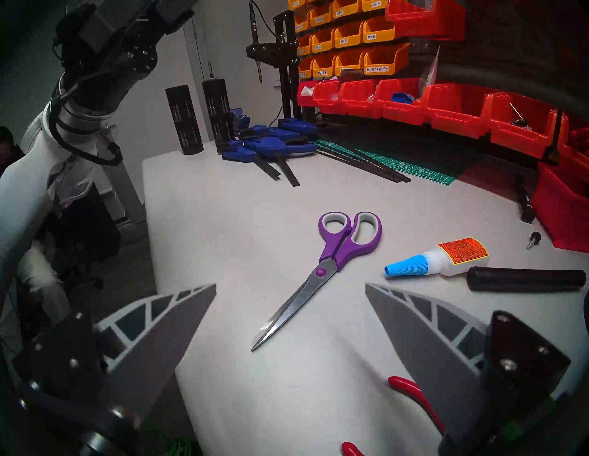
Question: How far away from the viewer does the purple-handled scissors @ x=334, y=255 sit?
Answer: roughly 233 millimetres

Question: For the log: distance between the surface at x=197, y=69 and the purple-handled scissors @ x=334, y=255?
Answer: roughly 2343 millimetres

Question: Camera distance of the surface at x=328, y=415?
Answer: roughly 123 millimetres

Question: Measured from the camera, is the surface at x=245, y=253 farther than the surface at x=477, y=286? Reply YES or NO.
Answer: YES

Question: Please give distance of the surface at x=477, y=286 from the surface at x=116, y=232.
Answer: roughly 2359 millimetres

Question: What is the distance between the camera and the surface at x=197, y=69?
Answer: roughly 1843 millimetres

Question: Compute the depth of the surface at x=468, y=102 in camera coordinates.
Answer: roughly 380 millimetres

Question: Is the surface at x=431, y=220 nearer the camera than the surface at x=116, y=232 is? Reply YES or NO.
Answer: YES

